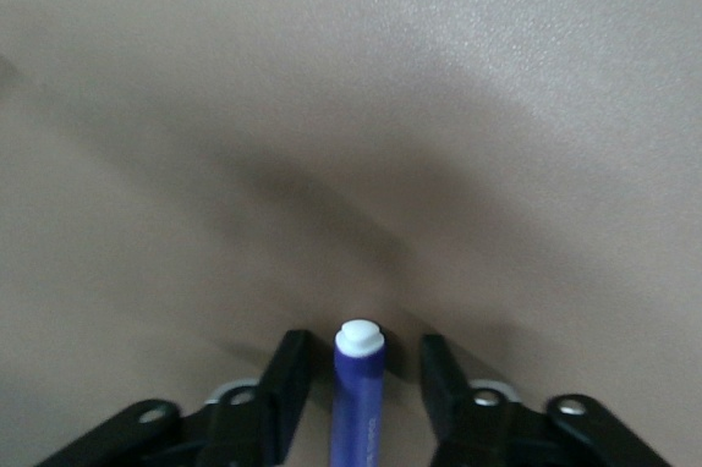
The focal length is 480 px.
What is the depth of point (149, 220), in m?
0.147
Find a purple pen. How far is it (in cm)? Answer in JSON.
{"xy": [360, 344], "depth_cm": 14.3}
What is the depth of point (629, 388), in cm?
15.1
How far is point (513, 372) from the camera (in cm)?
15.2
